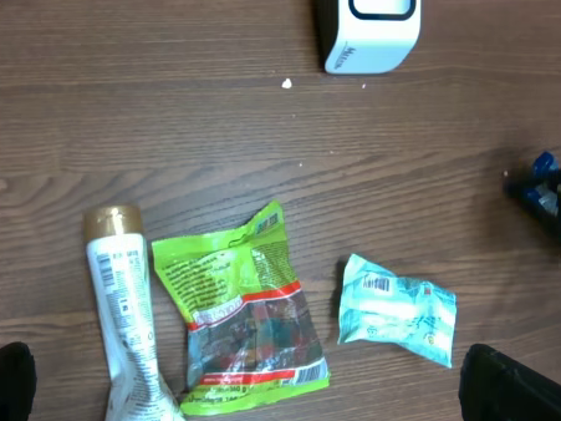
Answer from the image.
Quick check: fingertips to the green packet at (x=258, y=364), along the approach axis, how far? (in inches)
7.3 inches.
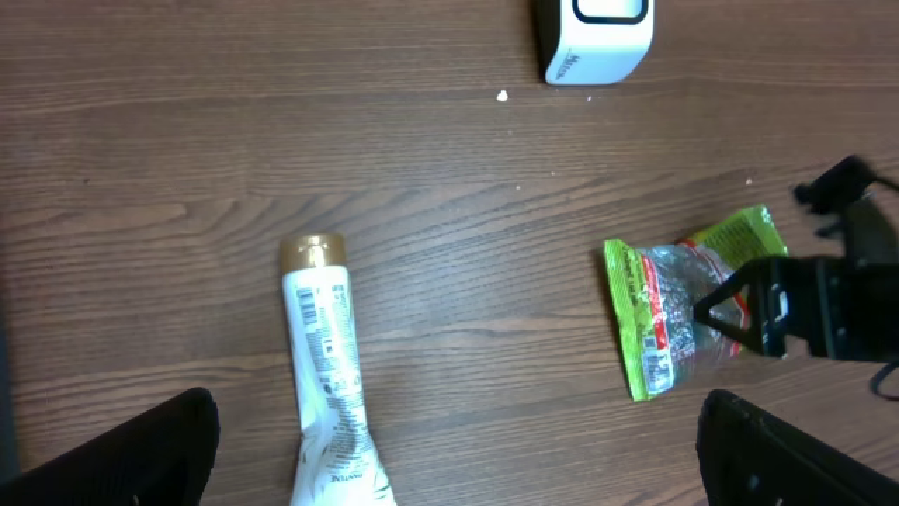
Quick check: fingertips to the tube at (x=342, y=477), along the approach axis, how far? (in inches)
5.4 inches.
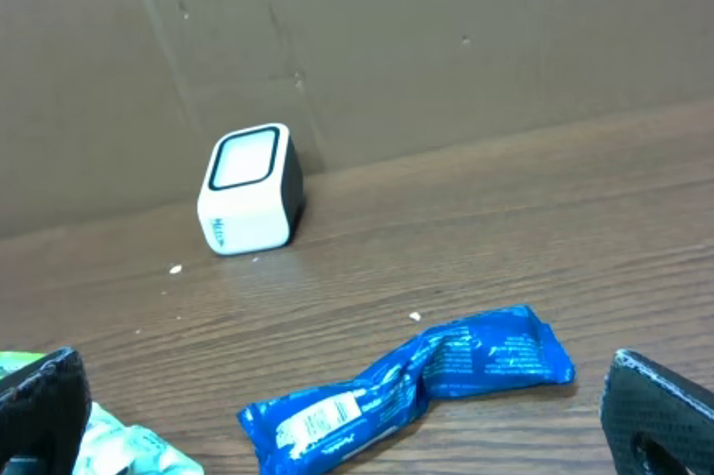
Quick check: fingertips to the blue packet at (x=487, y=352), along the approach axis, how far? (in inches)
6.3 inches.
